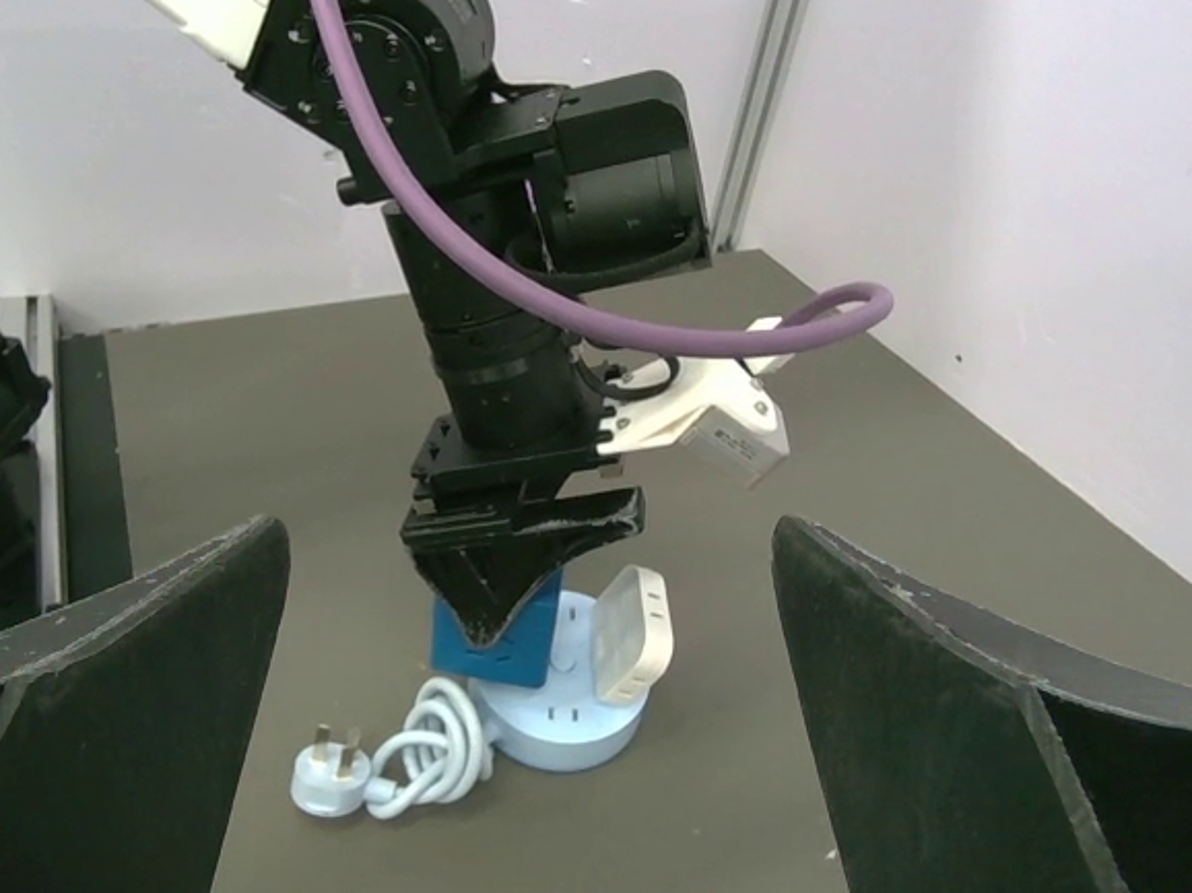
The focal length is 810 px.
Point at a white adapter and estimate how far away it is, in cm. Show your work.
Pixel: (630, 615)
Endpoints: (633, 566), (633, 700)
Apparent size = 700 - 566 = 134 px
Actual size ~ 7.1 cm
Distance from the camera = focal length * actual size / apparent size = 810 * 7.1 / 134 = 42.9 cm
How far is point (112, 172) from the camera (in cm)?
68.2
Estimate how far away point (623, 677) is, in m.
0.408
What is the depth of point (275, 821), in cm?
39.0
